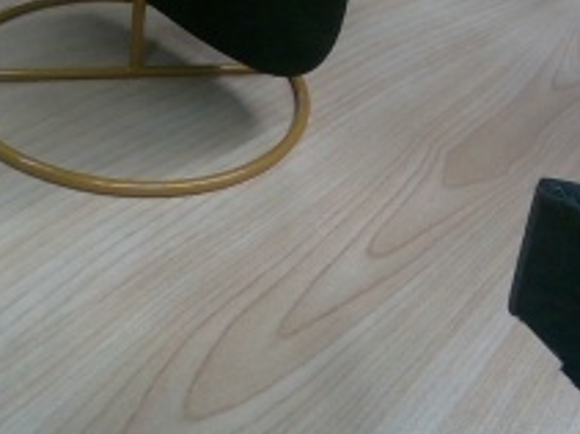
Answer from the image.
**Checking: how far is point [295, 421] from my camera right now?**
16 centimeters

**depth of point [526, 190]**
26 centimeters

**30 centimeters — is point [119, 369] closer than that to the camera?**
yes

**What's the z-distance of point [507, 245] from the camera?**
24 centimeters

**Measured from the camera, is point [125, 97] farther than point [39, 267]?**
yes

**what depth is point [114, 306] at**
17 centimeters

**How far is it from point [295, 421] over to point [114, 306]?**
6 centimeters

